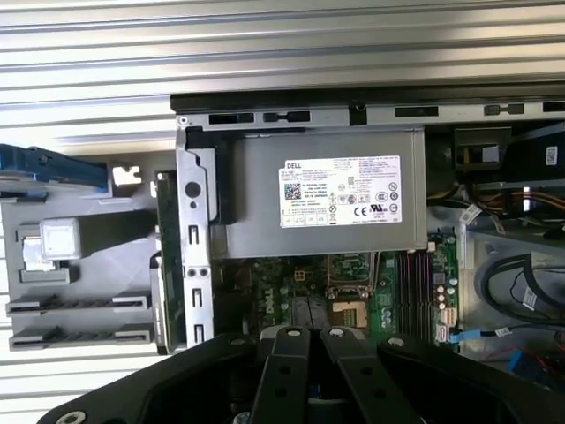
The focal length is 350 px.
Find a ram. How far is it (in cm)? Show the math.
Pixel: (168, 252)
Opposite edges: (165, 171), (177, 345)
Span in the image = sqrt((177 - 165)^2 + (345 - 171)^2) = 174 px
True span ≈ 15.9 cm
Distance = focal length * true span / span in the image = 350 * 15.9 / 174 = 32.0 cm
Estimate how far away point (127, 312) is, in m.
0.370
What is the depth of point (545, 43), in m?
0.368
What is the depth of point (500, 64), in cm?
36.9
